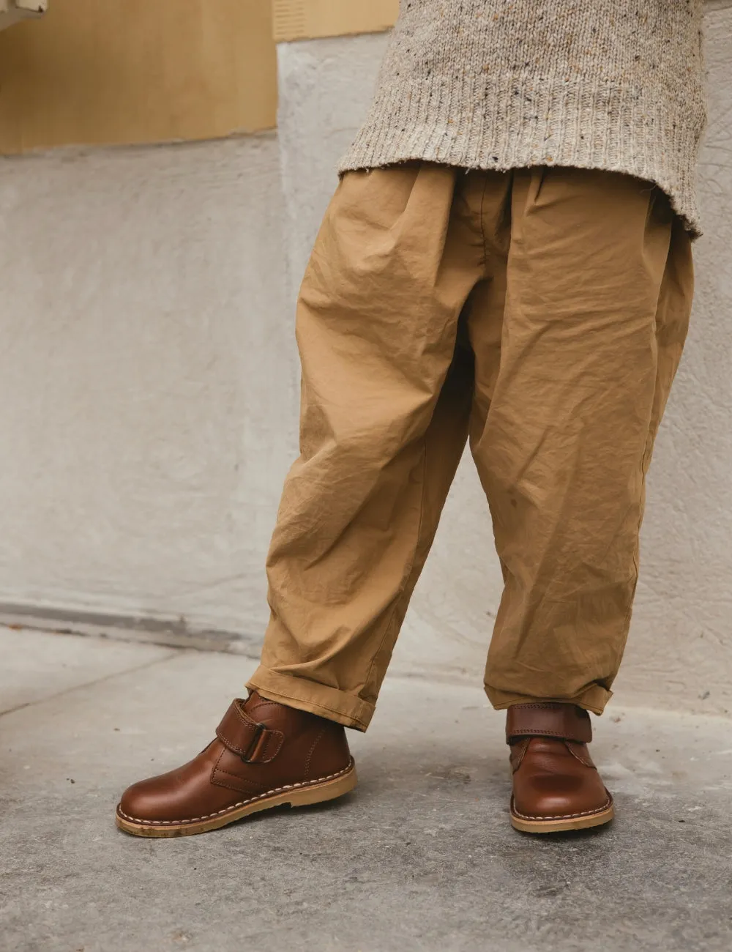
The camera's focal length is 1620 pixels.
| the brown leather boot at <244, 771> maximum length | 0.18m |
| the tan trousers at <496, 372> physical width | 0.27m |
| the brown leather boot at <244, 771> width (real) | 0.08m |
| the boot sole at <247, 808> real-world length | 0.18m |
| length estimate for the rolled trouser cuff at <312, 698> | 0.10m |
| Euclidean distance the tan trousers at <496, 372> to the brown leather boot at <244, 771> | 0.36m |
